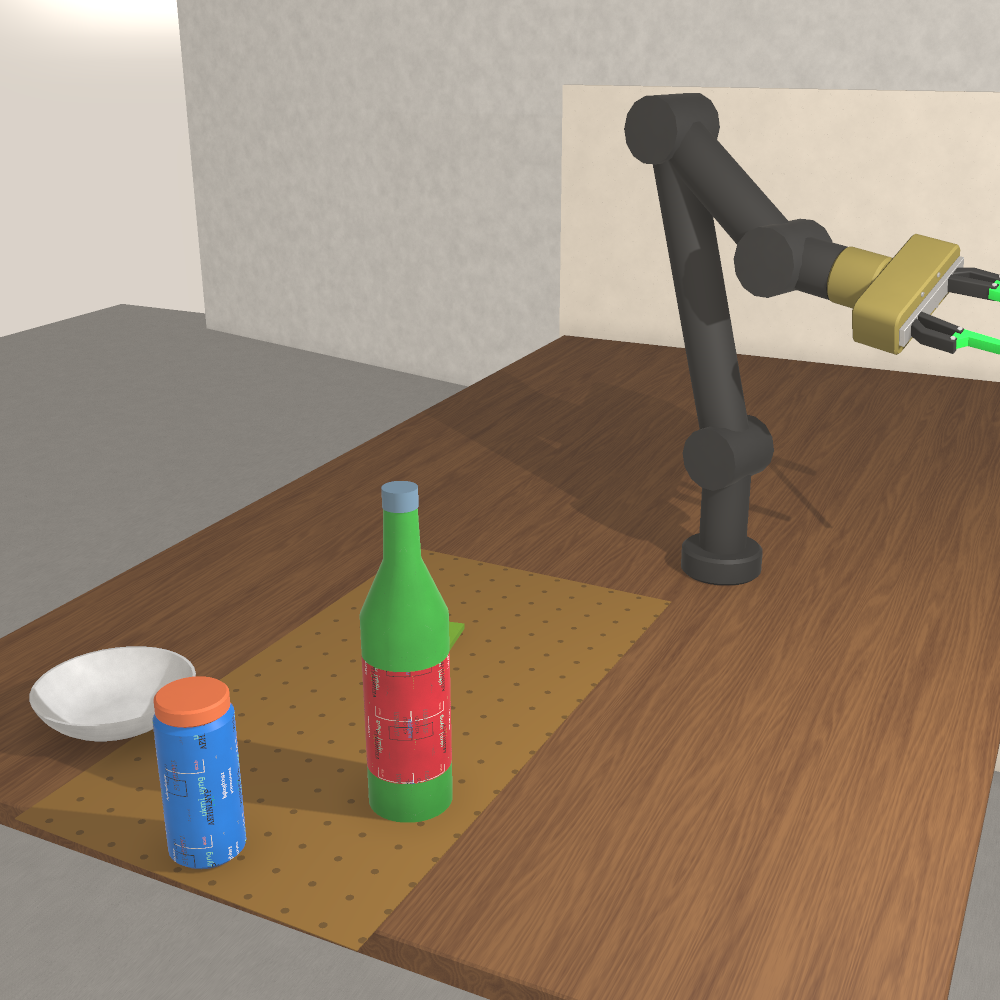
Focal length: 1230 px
Looking through the camera, the bowl seen at [107, 691] is about 51 inches away.
The camera is separated from the point at [458, 154] by 205 inches.
The camera depth at the jar seen at [199, 772] is 39 inches.
